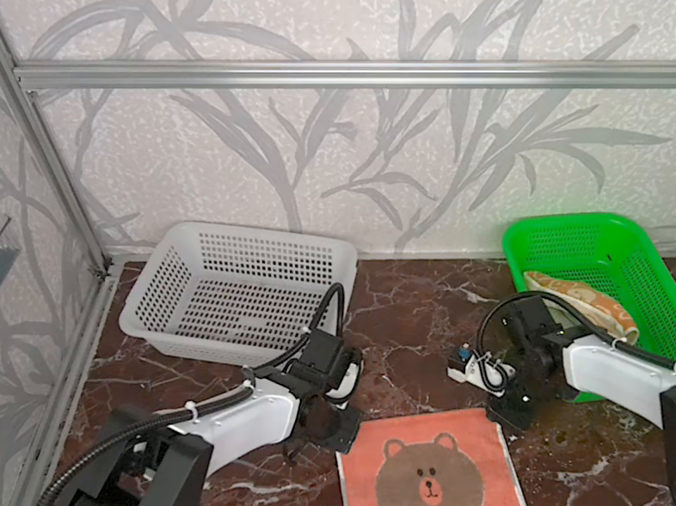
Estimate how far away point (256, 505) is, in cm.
92.3
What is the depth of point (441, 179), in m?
1.152
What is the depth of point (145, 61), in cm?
96.6
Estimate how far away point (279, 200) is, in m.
1.183
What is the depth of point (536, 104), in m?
1.037
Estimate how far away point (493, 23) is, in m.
0.937
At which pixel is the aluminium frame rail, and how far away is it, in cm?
(28, 74), 95.9 cm
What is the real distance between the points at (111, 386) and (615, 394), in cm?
79.2
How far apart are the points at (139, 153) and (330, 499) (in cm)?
67.0
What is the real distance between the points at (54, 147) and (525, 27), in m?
0.781
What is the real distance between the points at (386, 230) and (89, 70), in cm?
57.2
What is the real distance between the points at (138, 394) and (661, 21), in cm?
99.8
